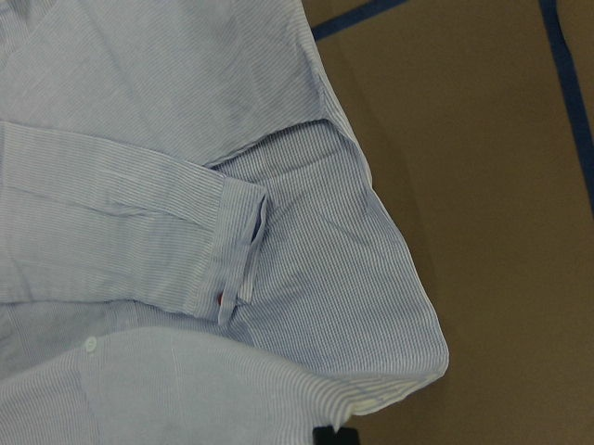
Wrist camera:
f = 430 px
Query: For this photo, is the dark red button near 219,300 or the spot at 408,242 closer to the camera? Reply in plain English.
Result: Looking at the dark red button near 219,300 and the spot at 408,242, the camera sits closer to the spot at 408,242.
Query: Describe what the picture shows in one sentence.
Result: A light blue, finely striped shirt lies partly folded on a brown surface marked with dark blue lines, with a black gripper tip at the bottom edge.
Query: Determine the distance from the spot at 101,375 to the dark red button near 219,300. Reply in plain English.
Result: The distance of the spot at 101,375 from the dark red button near 219,300 is about 4.3 inches.
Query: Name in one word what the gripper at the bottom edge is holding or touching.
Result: Shirt
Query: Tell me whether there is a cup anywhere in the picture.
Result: No, there is no cup.
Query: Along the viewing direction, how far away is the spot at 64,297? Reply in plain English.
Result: Relative to the camera, the spot at 64,297 sits at a depth of 16.4 inches.
